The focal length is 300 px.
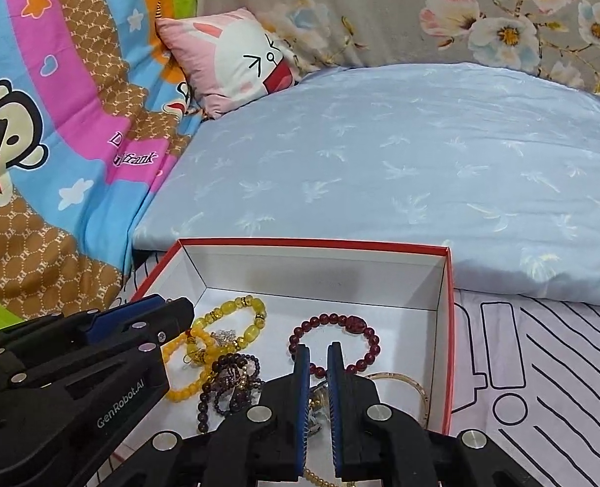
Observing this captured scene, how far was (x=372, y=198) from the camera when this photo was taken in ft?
0.980

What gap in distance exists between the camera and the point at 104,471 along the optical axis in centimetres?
15.8

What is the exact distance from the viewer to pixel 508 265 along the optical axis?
198mm

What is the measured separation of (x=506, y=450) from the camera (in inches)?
4.83

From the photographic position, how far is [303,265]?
0.237 meters

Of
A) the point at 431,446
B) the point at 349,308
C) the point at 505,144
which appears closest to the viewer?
the point at 431,446

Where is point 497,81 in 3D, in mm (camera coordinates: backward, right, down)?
(-612, 511, -459)

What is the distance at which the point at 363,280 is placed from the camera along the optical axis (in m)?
0.226

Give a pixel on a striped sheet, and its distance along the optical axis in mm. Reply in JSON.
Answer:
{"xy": [565, 392], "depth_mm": 132}

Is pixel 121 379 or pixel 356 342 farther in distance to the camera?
pixel 356 342

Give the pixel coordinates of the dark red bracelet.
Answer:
[357, 328]

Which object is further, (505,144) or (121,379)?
(505,144)

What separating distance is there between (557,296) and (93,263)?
0.527 m

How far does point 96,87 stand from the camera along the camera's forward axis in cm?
44.5

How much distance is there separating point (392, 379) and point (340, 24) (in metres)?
0.958

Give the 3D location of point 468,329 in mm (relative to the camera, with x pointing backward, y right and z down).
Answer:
(-199, 128, 63)

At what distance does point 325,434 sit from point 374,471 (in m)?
0.125

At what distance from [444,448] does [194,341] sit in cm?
22.8

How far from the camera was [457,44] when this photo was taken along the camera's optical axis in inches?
26.44
